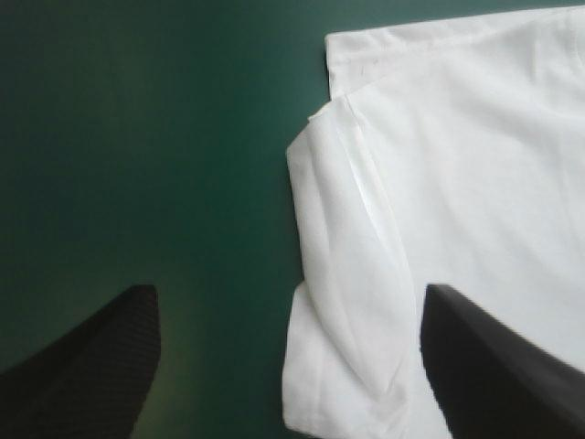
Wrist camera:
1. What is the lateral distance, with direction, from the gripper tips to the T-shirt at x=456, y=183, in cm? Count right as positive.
11.8
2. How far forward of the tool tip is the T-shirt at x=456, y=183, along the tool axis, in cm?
20.0
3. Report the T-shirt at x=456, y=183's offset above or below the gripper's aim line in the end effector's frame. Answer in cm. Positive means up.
-3.2
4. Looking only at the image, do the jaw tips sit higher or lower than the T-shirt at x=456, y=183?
lower
